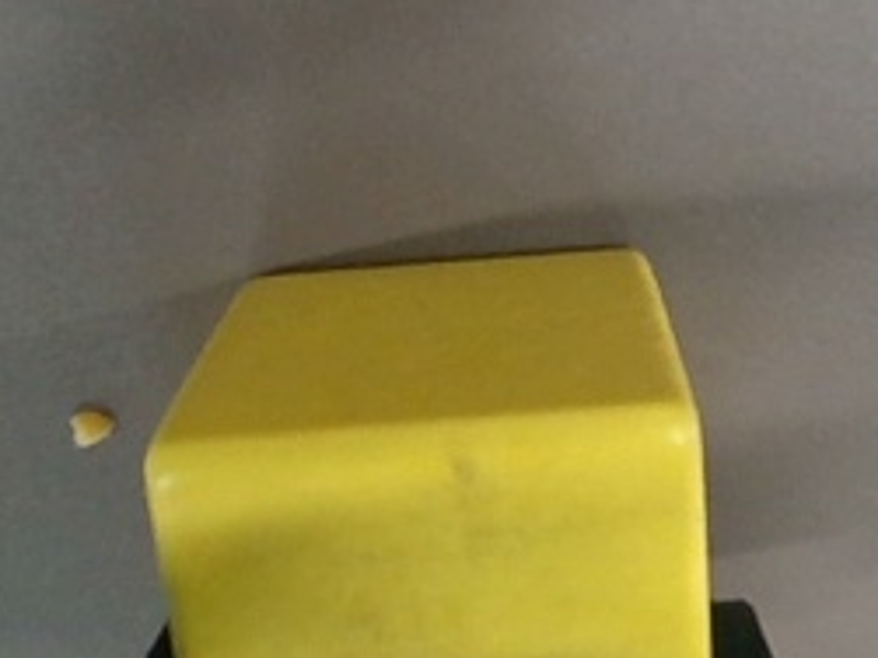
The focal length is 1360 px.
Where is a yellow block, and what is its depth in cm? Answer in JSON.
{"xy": [428, 470], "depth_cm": 11.8}
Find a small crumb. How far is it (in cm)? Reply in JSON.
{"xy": [96, 425], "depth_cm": 17.6}
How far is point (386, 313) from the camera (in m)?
0.148
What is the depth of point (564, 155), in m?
0.166
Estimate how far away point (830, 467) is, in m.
0.186
